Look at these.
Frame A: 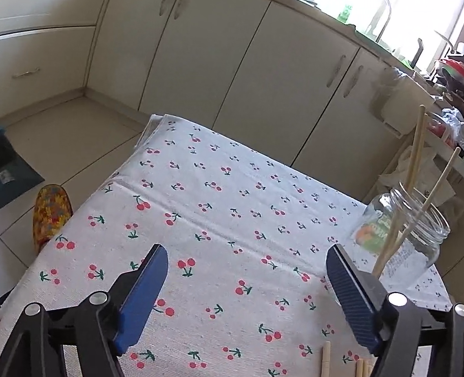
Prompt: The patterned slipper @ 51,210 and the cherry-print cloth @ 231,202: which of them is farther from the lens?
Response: The patterned slipper.

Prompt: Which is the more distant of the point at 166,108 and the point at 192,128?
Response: The point at 166,108.

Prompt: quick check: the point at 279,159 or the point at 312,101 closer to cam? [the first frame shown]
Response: The point at 312,101.

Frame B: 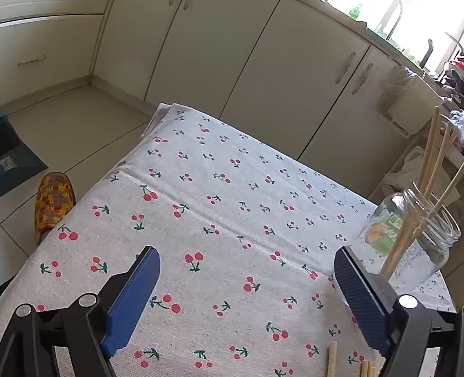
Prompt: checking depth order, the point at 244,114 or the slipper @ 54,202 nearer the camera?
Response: The slipper @ 54,202.

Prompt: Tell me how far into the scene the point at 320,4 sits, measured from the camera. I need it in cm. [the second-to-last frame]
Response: 113.6 cm.

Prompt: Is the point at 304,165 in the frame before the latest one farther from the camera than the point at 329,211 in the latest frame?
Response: Yes.

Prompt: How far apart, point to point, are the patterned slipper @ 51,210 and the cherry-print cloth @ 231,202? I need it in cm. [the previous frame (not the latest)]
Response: 43.6 cm.

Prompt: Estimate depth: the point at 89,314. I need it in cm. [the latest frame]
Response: 6.2 cm.

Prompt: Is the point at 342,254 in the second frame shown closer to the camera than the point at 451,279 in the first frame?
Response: Yes.

